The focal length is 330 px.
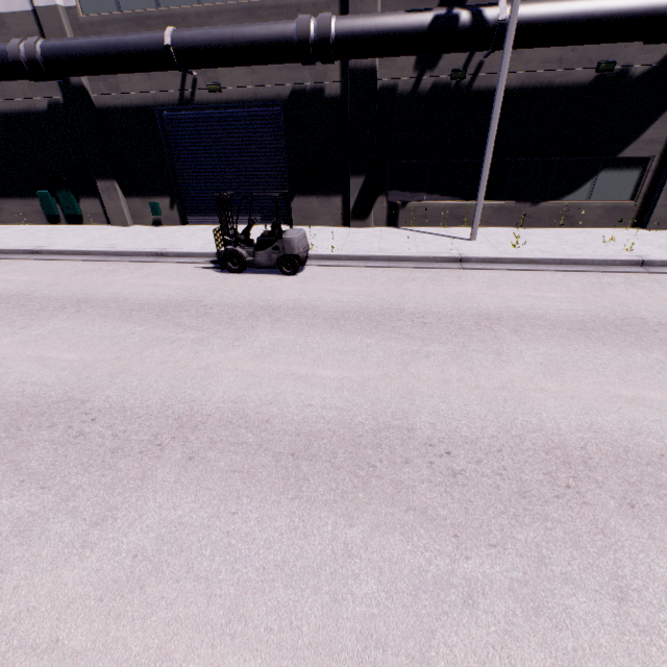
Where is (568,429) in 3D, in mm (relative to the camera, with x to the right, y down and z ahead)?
(3152, 1293, 4473)

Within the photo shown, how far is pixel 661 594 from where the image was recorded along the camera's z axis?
2859mm

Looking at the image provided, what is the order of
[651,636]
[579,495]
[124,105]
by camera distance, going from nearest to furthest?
[651,636], [579,495], [124,105]

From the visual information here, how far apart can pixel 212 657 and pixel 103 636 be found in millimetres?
938

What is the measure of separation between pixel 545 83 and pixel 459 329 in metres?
10.0

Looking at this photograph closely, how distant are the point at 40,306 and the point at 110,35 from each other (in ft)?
30.9

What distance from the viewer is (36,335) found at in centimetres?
714

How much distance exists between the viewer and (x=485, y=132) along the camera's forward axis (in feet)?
38.7

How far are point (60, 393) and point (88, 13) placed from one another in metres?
14.5

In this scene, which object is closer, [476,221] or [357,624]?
[357,624]

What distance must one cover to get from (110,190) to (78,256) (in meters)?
4.40

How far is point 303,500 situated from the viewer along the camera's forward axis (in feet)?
12.1

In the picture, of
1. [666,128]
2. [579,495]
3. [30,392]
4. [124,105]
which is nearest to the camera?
[579,495]

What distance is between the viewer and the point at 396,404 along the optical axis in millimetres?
4980

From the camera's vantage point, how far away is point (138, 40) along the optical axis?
10.7 m

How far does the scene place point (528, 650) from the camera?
101 inches

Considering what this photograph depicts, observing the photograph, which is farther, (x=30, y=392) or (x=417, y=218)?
(x=417, y=218)

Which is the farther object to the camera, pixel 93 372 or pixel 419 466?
pixel 93 372

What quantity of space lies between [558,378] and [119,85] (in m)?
17.2

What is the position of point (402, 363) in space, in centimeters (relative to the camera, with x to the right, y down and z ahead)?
(123, 53, 590)

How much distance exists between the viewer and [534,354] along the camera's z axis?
602cm

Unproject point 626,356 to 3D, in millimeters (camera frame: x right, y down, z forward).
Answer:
(5178, 414, 5887)

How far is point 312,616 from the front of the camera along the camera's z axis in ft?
9.15
